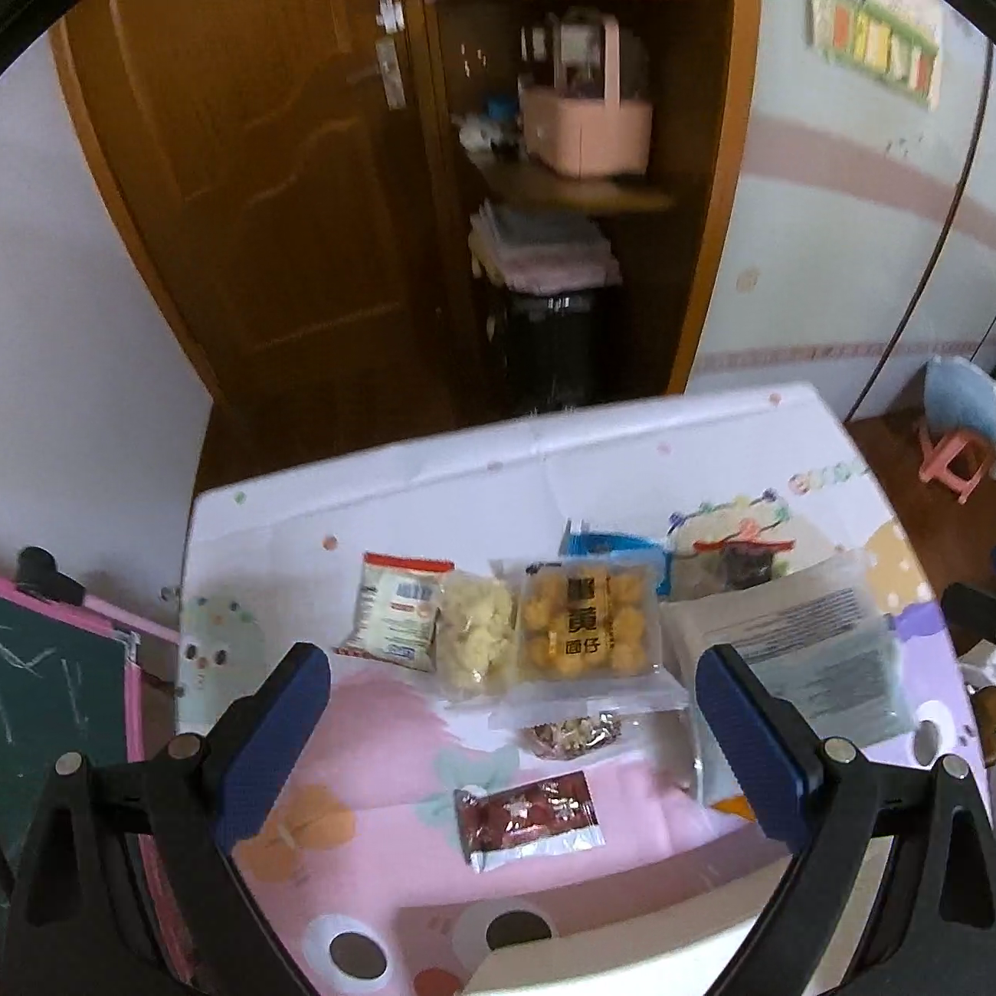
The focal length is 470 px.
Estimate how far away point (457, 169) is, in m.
0.94
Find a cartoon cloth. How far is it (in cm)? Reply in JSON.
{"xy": [372, 774], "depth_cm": 27.2}
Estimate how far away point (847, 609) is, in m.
0.23
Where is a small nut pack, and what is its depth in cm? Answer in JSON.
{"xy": [574, 732], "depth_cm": 25.7}
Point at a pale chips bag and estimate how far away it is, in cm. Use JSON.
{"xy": [476, 633], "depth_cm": 27.6}
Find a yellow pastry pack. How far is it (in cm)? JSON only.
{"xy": [586, 621], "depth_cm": 26.4}
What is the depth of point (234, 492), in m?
0.40
